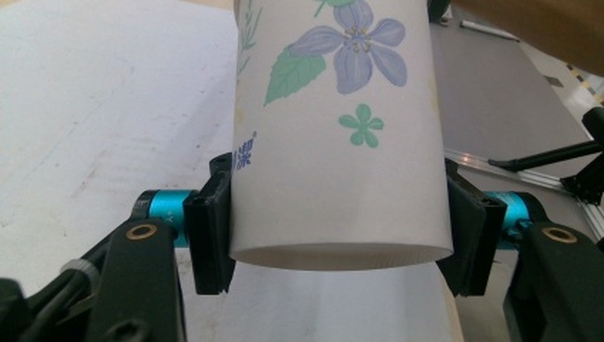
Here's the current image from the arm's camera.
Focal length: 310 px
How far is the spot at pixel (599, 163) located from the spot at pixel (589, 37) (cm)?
141.3
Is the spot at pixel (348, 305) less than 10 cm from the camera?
no
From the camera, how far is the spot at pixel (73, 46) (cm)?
34.2
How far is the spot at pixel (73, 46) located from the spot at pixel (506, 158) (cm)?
160.8
